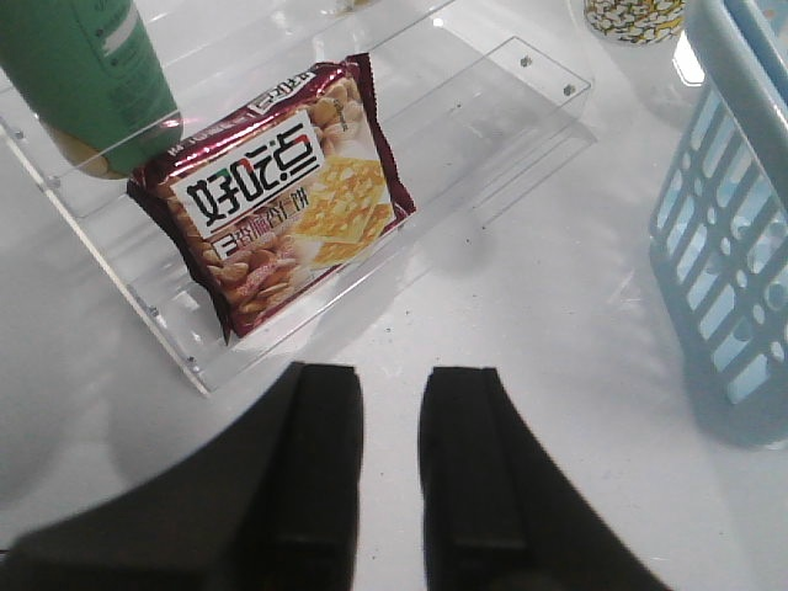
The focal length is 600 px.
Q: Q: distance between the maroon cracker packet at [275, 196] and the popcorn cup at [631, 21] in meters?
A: 0.353m
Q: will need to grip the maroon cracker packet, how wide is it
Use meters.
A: My estimate is 0.133m.
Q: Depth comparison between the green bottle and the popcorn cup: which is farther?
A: That's the popcorn cup.
